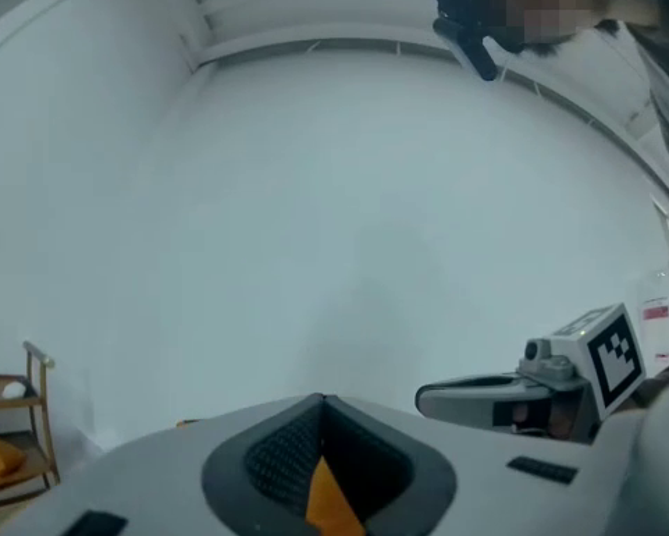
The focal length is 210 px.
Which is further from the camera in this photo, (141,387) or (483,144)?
(483,144)

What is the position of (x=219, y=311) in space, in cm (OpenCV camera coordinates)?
(-36.6, 13.1, 59.9)

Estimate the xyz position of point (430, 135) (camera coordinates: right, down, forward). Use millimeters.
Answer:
(406, -564, 798)

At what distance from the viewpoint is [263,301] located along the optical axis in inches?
23.87

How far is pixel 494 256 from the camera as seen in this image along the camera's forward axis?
639mm

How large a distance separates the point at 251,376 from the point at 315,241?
0.460 m

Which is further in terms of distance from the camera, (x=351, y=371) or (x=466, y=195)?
(x=466, y=195)

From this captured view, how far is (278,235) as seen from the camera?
0.669 metres

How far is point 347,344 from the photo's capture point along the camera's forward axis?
56.7 centimetres

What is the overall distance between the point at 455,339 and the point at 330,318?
382 millimetres

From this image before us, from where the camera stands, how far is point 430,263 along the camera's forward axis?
632 millimetres

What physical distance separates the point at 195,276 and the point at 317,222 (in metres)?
0.457

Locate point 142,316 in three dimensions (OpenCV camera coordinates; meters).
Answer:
(-0.713, 0.163, 0.590)

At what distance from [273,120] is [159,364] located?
1.101 metres

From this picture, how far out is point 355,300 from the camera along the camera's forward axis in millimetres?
604

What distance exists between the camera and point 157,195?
750mm

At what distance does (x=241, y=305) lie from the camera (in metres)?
0.604

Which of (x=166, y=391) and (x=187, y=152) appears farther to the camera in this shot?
(x=187, y=152)

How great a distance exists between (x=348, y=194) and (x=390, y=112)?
0.515 metres

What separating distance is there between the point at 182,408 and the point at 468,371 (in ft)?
3.051

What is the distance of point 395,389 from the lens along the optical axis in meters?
0.529
